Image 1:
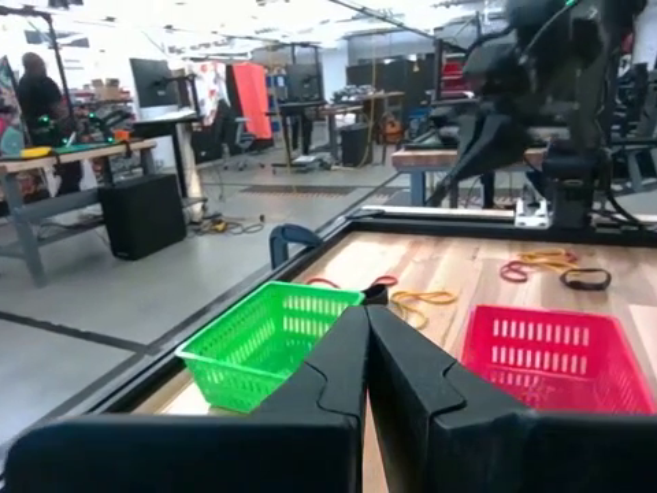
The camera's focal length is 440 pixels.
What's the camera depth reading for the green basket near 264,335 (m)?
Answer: 0.46 m
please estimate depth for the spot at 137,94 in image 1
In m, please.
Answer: 4.11 m
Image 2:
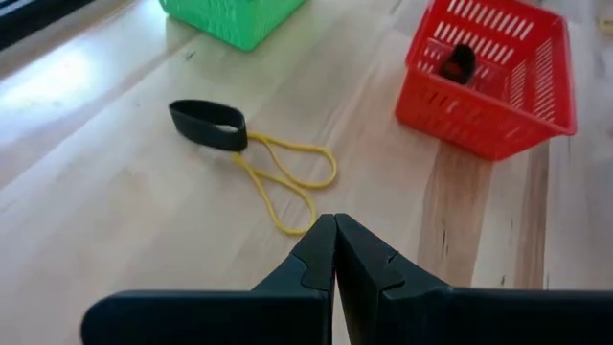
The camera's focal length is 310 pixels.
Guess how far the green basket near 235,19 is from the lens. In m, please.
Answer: 0.23 m
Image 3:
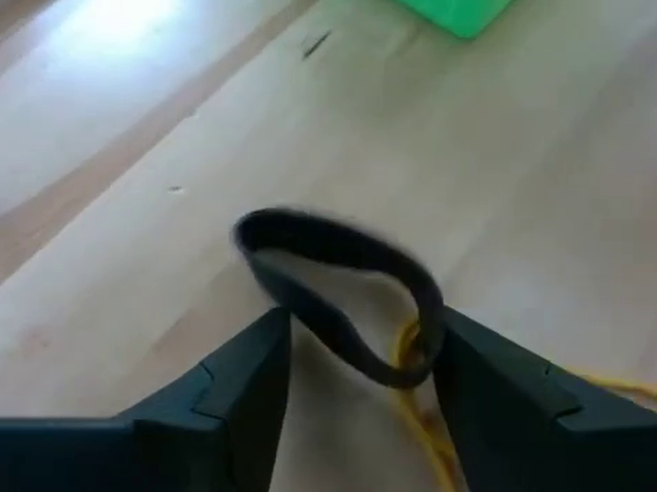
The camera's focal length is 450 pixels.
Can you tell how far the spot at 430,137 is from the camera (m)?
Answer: 0.13 m
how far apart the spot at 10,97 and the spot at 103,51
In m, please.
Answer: 0.03 m
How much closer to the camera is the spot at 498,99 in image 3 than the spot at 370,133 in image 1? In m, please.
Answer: 5.29 m
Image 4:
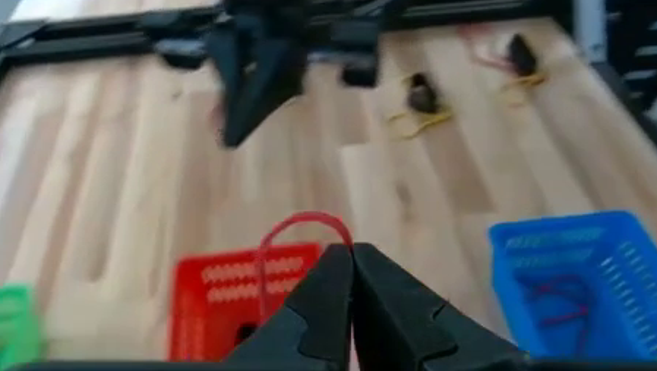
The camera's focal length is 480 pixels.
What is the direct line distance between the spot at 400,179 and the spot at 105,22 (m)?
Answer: 0.47 m
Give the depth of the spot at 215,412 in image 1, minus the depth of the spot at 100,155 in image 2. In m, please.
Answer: 0.17 m
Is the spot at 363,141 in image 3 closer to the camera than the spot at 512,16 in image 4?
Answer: yes
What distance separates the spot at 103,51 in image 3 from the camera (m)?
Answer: 0.14 m
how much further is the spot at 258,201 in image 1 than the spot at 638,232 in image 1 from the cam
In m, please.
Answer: 4.29 m
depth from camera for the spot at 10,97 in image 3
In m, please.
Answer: 0.14 m
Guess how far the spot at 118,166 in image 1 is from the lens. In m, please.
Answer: 3.92 m
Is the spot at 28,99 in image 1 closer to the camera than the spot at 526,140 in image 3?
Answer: no
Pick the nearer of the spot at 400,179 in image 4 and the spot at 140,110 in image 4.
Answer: the spot at 400,179 in image 4
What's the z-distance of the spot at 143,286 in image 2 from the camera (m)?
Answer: 0.16 m
